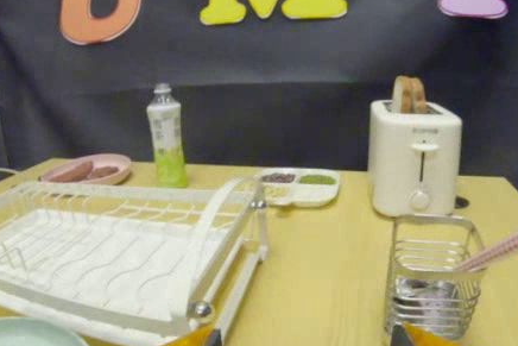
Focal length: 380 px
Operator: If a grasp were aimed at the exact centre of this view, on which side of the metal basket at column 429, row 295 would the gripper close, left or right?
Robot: left
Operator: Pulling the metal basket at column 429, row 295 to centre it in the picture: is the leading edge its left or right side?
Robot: left
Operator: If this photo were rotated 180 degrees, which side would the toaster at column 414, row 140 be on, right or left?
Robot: left
